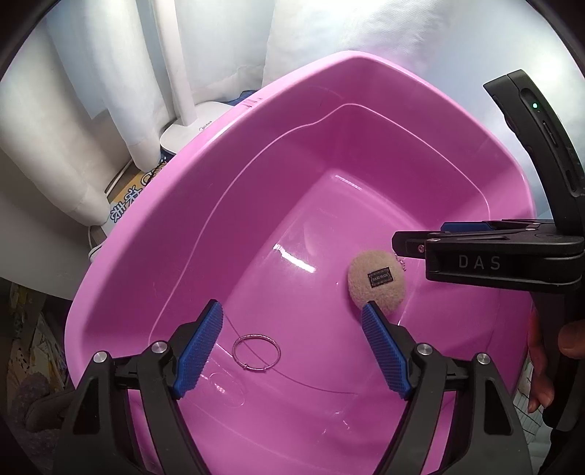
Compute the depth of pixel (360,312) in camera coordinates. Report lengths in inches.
10.2 in
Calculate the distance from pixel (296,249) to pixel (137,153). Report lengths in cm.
27.6 cm
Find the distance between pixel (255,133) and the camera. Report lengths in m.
0.127 m
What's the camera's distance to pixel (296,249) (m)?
0.277 m
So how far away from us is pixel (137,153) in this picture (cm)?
25.6 cm
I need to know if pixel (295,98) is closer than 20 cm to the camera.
Yes
